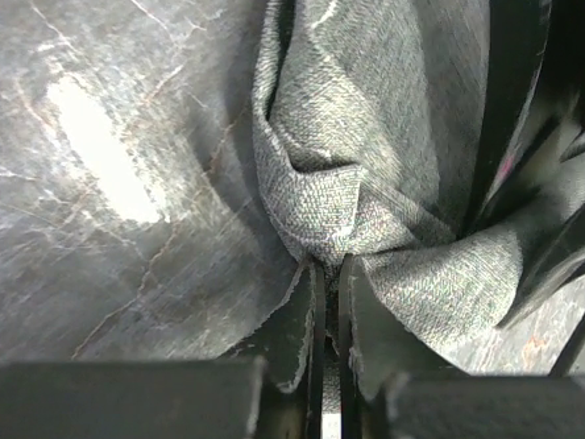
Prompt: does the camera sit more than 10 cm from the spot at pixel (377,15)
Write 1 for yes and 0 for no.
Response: 1

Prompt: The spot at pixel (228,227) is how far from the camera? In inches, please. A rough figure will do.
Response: About 5 in

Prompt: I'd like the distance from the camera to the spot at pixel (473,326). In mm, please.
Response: About 158 mm

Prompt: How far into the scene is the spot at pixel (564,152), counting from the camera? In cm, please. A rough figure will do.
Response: About 19 cm

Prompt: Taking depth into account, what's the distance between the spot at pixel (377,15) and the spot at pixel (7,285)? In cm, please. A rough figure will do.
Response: About 12 cm

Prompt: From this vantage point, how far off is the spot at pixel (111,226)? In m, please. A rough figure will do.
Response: About 0.12 m

